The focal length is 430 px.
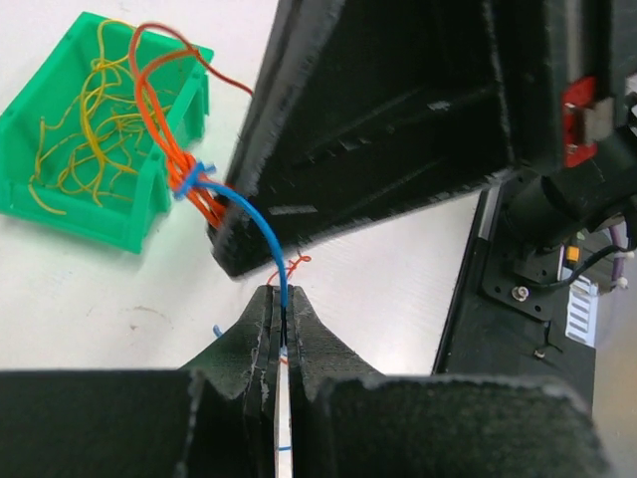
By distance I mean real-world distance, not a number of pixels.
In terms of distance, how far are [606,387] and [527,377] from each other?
0.251 feet

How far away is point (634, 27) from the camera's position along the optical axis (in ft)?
0.30

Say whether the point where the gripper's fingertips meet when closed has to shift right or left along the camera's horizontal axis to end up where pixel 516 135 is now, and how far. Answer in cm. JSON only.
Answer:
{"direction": "right", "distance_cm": 5.9}

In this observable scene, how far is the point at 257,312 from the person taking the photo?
0.11 metres

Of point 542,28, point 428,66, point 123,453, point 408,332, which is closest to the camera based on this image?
point 123,453

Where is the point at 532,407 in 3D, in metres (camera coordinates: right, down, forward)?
(0.016, 0.013, 0.033)

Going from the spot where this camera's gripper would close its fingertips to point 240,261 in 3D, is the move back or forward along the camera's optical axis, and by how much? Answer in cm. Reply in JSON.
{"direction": "back", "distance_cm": 2.9}

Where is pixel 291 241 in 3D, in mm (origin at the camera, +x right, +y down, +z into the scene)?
(-8, 1, 121)

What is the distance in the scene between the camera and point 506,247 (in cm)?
43.0

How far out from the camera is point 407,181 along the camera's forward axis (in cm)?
12.1

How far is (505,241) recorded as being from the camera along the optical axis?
1.421 ft

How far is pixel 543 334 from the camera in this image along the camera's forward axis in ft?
1.32

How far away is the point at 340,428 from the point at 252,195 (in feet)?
0.28

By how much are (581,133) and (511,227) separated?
0.36 metres

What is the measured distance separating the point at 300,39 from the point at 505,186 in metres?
0.42

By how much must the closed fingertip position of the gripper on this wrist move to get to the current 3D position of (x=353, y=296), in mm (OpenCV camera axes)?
(42, 30, 232)

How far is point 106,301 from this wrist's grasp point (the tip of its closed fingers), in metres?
0.24

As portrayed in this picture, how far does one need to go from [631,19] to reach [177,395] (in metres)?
0.11

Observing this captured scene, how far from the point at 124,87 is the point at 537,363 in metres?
0.44

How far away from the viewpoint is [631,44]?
9.2 centimetres

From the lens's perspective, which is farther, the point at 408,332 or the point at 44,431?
the point at 408,332

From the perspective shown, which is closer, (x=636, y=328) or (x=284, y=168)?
(x=284, y=168)

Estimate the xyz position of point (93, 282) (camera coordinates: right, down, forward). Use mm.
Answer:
(-182, 35, 335)

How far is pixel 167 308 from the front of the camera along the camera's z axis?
13.37 inches

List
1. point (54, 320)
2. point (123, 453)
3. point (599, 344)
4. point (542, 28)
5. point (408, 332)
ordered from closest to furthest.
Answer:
point (123, 453), point (542, 28), point (54, 320), point (408, 332), point (599, 344)

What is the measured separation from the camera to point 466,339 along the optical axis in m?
0.38

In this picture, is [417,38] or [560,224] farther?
[560,224]
